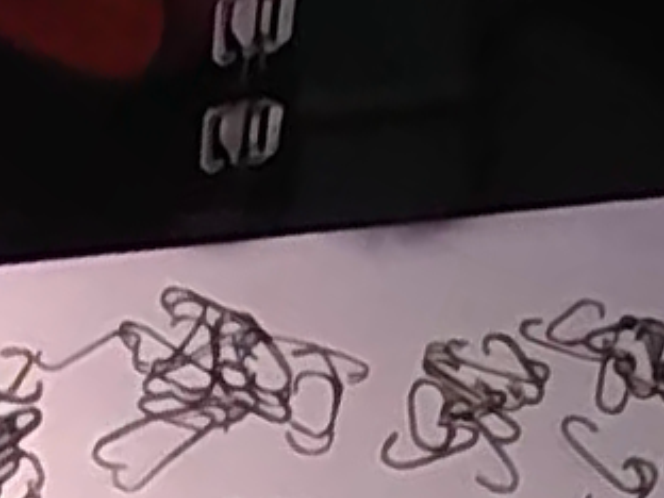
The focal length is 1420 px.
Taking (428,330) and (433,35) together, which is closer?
(428,330)

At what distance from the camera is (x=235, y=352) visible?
1.669 feet

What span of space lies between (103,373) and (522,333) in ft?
0.512

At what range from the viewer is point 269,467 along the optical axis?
0.467 metres

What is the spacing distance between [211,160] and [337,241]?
0.060 metres

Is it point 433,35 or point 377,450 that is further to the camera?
point 433,35

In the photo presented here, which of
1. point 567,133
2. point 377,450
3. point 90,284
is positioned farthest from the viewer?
point 567,133

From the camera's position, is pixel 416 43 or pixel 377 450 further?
pixel 416 43

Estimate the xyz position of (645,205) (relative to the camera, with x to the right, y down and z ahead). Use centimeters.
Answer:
(13.5, -1.9, 61.2)

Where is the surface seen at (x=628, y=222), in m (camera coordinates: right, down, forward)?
(0.126, -0.011, 0.604)

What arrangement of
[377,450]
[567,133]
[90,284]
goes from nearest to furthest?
1. [377,450]
2. [90,284]
3. [567,133]

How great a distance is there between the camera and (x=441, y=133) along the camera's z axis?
1.194m

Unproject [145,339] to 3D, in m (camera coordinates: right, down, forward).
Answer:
(-0.067, 0.032, 0.509)

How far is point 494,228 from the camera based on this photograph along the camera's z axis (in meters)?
0.583

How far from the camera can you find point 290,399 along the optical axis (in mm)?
491

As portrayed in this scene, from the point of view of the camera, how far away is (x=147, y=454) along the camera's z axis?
1.509 feet

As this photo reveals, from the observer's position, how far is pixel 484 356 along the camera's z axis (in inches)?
20.49

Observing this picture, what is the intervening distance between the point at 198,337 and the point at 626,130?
21.61 inches

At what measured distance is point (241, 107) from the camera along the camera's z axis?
0.563m

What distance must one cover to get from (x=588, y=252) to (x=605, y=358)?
6.6 cm

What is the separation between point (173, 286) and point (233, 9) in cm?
10.4

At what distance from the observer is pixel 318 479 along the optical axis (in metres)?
0.462

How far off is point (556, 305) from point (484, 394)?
6.4 centimetres
